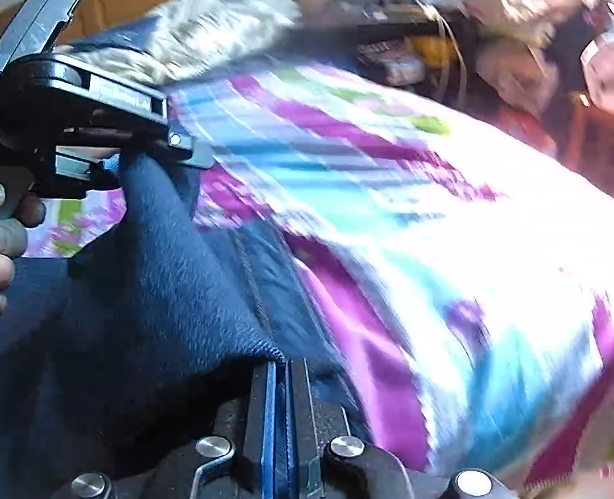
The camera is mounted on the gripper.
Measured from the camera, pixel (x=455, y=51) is 137 cm away.
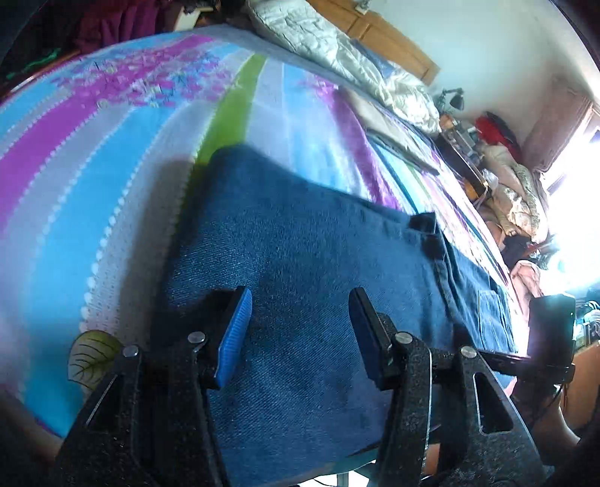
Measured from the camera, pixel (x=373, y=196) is 31 cm away.
